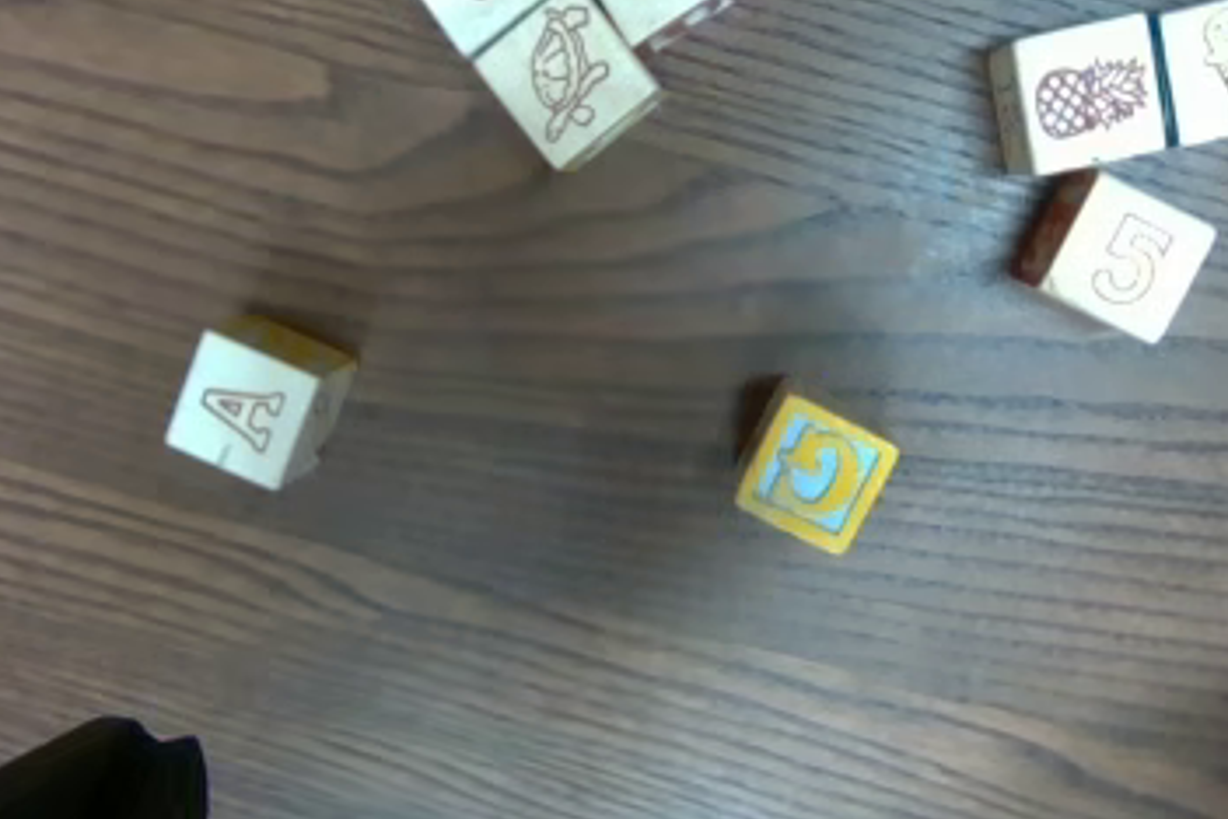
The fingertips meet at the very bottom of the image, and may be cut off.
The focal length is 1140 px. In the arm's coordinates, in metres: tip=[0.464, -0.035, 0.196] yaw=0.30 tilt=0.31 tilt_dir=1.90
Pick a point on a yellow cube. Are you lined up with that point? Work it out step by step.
Yellow cube: at (823, 460)
Spot straight below the gripper: (724, 404)
Offset right in the picture ~ 0.024 m
Offset up in the picture ~ -0.008 m
Picture right, in the arm's axes = (cos(yaw), sin(yaw)) = (cos(0.30), sin(0.30)) = (0.955, 0.296)
Picture up, in the arm's axes = (-sin(yaw), cos(yaw)) = (-0.296, 0.955)
Move = offset right * picture right + offset up * picture up = 0.024 * (0.955, 0.296) + (-0.008) * (-0.296, 0.955) = (0.025, -0.001) m
Goal = tip + move = (0.464, -0.035) + (0.025, -0.001) = (0.489, -0.036) m
Distance to move = sqrt(0.025**2 + (-0.001)**2) = 0.025 m
Lined up (within 0.02 m)? 0.025 >= 0.02, so no
